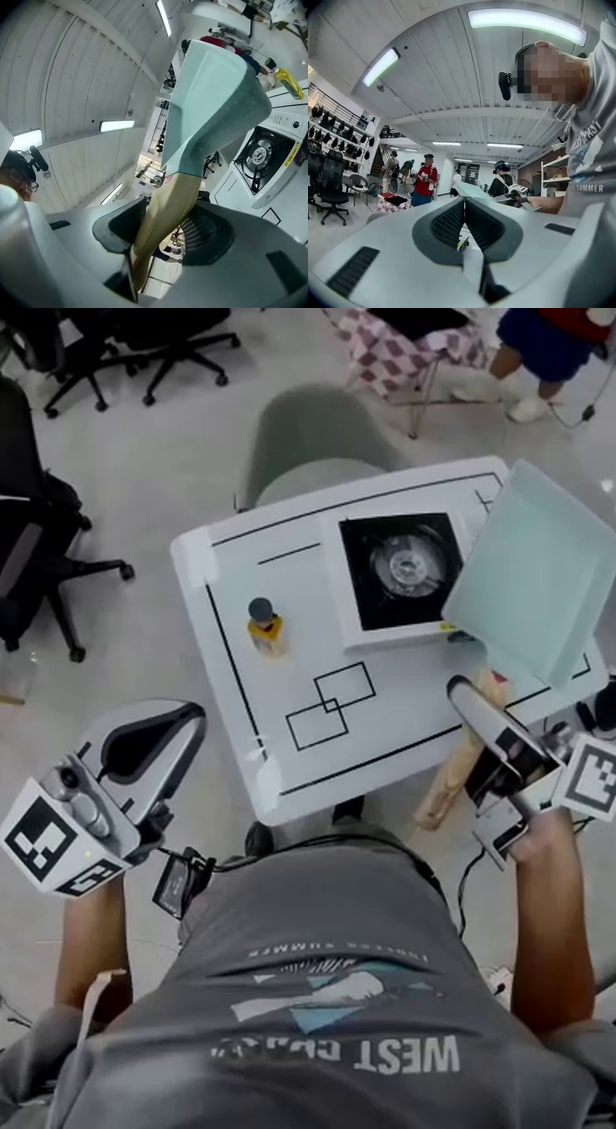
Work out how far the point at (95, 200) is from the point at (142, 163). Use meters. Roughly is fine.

2.9 meters

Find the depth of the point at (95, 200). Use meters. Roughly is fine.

2.5 meters

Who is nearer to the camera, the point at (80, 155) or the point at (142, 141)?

the point at (80, 155)

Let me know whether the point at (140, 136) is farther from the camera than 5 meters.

no

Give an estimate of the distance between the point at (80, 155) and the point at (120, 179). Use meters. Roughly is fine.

2.3 meters

